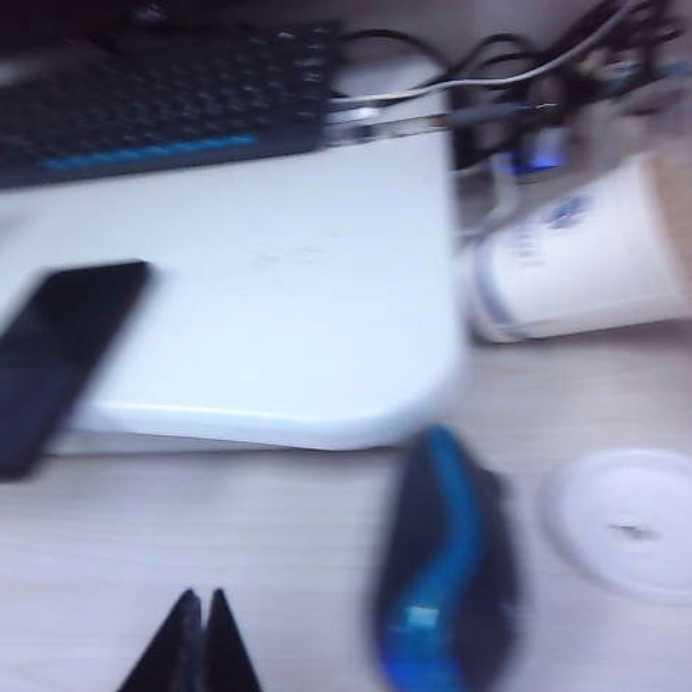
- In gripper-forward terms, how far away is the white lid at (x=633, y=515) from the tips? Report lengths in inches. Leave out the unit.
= 5
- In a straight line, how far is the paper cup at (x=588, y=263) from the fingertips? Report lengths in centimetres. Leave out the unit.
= 25
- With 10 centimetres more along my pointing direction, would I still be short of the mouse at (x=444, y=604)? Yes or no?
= no
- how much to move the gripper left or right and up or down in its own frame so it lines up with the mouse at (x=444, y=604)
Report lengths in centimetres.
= right: 6, down: 8
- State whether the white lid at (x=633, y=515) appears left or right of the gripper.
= right
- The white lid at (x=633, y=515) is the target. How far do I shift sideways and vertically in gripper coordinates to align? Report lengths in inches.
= right: 6, down: 4
